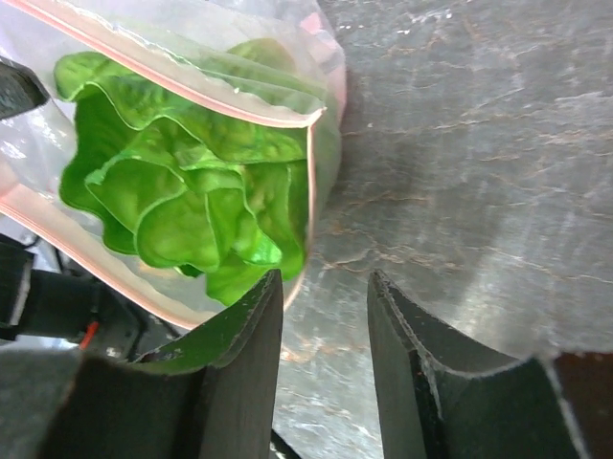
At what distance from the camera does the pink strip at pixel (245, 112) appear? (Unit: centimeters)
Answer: Approx. 14 cm.
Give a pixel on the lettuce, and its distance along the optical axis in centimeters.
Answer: (184, 190), 16 cm
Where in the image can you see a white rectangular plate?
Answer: No white rectangular plate in view.
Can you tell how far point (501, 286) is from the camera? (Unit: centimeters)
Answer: Approx. 20 cm.
